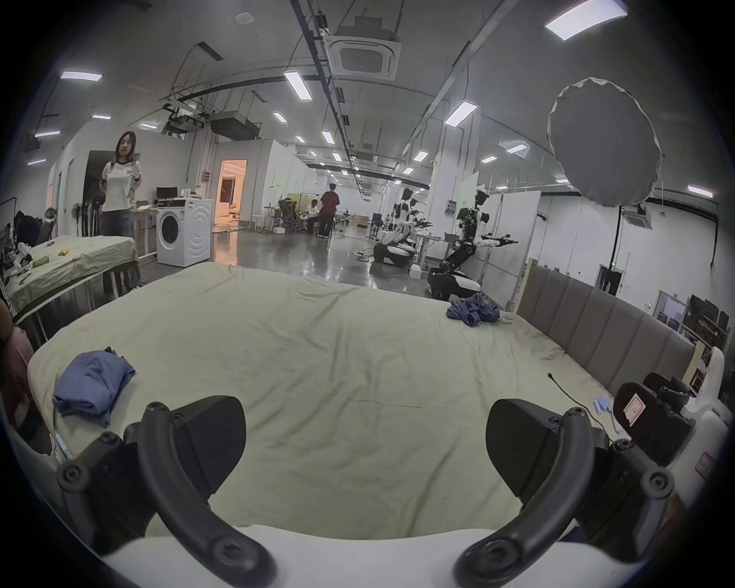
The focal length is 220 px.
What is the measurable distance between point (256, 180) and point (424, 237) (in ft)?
19.58

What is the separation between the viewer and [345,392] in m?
0.42

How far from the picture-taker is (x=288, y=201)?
640.6 centimetres

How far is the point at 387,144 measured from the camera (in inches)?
286.32

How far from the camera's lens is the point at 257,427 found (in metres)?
0.29

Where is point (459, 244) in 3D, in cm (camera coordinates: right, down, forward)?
(124.0, -67.4, 270.9)

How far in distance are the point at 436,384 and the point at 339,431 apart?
27.7 cm

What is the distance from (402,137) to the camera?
6903mm

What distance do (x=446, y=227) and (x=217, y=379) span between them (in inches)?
261.19

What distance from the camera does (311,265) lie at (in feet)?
11.13

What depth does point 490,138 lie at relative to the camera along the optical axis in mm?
5774

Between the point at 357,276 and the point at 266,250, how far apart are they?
6.666ft

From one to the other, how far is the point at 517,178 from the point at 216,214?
12.10 metres

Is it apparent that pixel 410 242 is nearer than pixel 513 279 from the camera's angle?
No

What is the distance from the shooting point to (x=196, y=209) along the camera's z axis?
79.14 inches

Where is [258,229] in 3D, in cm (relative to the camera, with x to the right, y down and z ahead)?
(-344.4, -207.2, 618.4)

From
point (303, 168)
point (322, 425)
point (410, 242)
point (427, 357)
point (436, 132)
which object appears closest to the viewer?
point (322, 425)

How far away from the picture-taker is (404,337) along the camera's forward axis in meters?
0.70

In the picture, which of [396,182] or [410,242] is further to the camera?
[396,182]

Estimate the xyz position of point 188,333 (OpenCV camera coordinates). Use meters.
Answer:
(-0.479, 0.104, 0.451)

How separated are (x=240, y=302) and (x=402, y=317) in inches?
24.19

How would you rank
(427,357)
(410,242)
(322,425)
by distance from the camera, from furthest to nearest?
(410,242), (427,357), (322,425)
